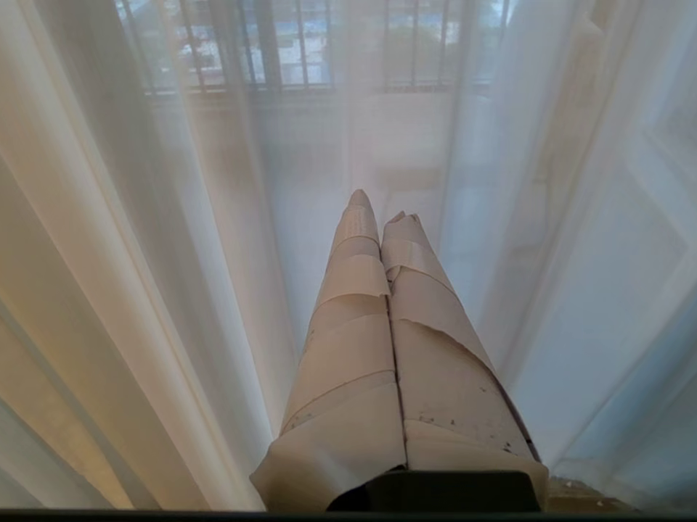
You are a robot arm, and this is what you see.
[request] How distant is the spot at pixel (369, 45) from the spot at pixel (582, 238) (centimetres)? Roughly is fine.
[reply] Just about 37 cm.
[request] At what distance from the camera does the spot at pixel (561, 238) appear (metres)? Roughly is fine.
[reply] It's 0.63 m away.
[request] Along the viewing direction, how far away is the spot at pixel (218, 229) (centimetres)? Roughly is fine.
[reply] That's 62 cm.
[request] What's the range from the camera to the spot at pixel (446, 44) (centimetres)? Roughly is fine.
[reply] The depth is 48 cm.
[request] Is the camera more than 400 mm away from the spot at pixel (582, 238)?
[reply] yes
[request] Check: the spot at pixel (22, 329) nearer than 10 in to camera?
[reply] no
